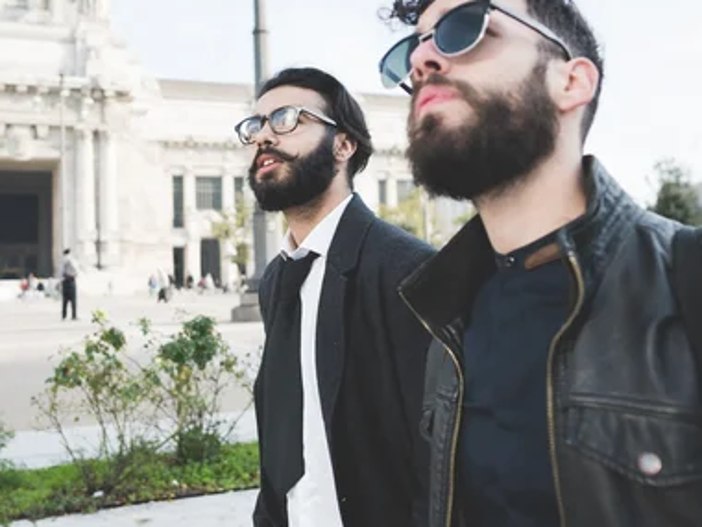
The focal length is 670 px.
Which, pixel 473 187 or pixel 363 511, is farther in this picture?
pixel 363 511

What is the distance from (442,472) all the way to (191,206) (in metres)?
62.7

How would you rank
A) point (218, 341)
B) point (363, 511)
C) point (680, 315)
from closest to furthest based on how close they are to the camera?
point (680, 315) → point (363, 511) → point (218, 341)

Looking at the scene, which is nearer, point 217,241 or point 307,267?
point 307,267

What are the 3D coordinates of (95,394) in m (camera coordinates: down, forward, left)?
(1.00, 5.02, 1.96)

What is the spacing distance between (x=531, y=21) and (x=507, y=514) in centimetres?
103

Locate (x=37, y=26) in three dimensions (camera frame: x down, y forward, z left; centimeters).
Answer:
(-1710, 4584, 2263)

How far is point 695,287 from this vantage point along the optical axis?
1.11m

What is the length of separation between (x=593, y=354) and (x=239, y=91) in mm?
68877

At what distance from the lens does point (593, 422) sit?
1183mm

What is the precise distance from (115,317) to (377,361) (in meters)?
21.7

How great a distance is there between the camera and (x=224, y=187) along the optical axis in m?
63.2

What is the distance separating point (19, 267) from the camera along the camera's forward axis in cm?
5983

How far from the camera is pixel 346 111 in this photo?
262 centimetres

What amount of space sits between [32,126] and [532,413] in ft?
164

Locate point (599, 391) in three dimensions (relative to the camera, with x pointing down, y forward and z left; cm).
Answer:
(21, 118, -41)

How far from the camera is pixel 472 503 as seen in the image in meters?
1.44

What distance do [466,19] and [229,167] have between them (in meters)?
63.0

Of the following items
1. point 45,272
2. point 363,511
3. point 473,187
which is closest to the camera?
point 473,187

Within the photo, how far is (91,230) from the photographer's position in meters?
45.5

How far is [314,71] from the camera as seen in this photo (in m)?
2.57

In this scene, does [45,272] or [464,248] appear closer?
[464,248]

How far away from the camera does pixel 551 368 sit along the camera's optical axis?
1.26 metres
